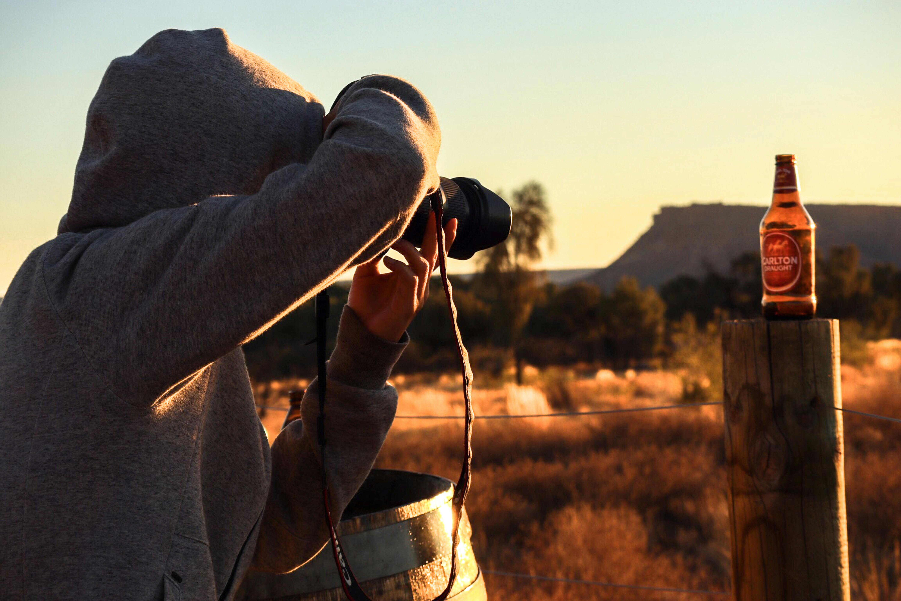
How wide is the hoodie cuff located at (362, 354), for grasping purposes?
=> Somewhere near 9 centimetres.
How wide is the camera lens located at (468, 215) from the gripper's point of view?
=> roughly 9 centimetres
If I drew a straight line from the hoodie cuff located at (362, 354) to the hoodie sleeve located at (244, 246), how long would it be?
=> roughly 36 centimetres
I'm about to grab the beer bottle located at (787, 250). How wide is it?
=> Best guess: 8 centimetres.
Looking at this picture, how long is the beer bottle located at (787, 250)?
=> close to 24 centimetres
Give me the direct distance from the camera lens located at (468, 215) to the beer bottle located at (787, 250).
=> ~60 centimetres
